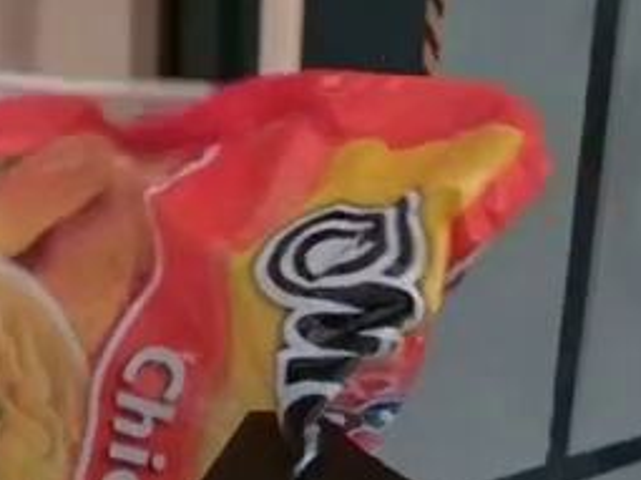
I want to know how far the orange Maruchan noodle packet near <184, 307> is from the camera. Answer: 0.111 m.
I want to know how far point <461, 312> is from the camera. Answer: 1.551 m.
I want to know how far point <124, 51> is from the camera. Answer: 0.210 m.
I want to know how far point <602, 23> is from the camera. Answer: 1.628 m.
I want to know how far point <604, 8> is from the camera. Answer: 1.625 m.
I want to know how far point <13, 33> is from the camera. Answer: 0.191 m.
